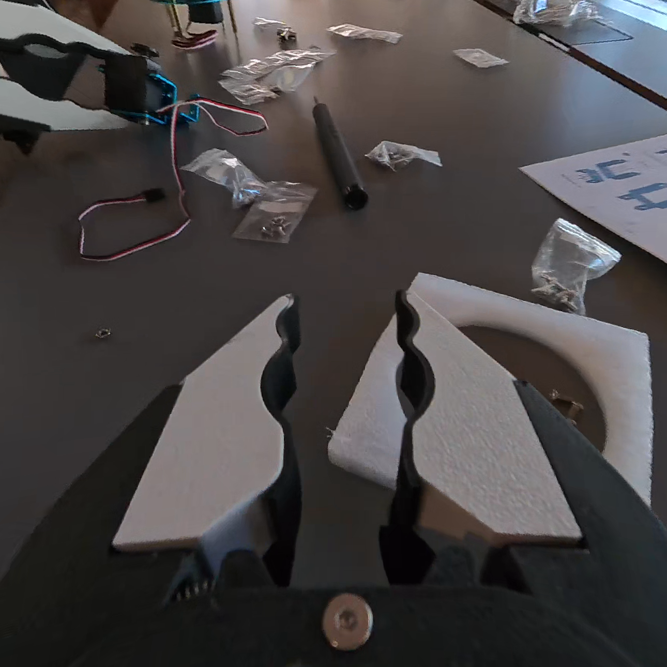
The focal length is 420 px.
* **the point at (366,99) depth from viewpoint:** 42.6cm
* **Euclidean the point at (571,510)–the point at (201,517):** 5.9cm
* **range to the point at (348,86):** 44.9cm
